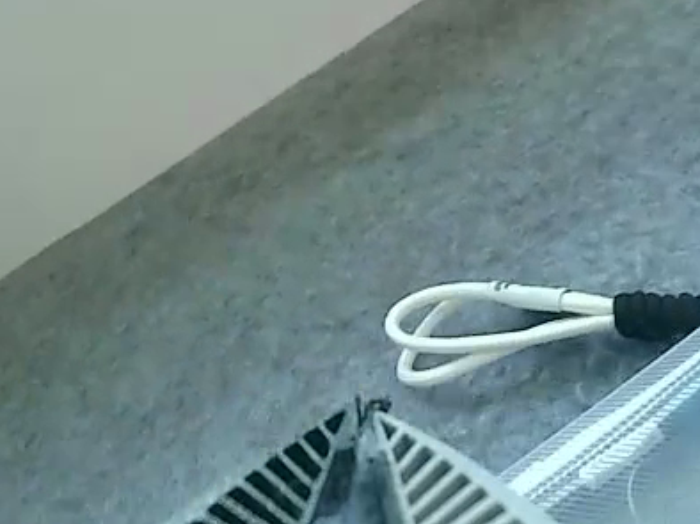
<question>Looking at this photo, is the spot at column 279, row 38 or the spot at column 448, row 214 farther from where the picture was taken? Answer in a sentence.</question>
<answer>Between the spot at column 279, row 38 and the spot at column 448, row 214, the more distant from the lens is the spot at column 279, row 38.</answer>
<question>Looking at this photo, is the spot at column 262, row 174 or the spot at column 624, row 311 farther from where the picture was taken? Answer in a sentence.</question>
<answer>Between the spot at column 262, row 174 and the spot at column 624, row 311, the more distant from the lens is the spot at column 262, row 174.</answer>
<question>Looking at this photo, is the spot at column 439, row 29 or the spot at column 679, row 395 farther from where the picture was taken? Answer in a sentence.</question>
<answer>Between the spot at column 439, row 29 and the spot at column 679, row 395, the more distant from the lens is the spot at column 439, row 29.</answer>
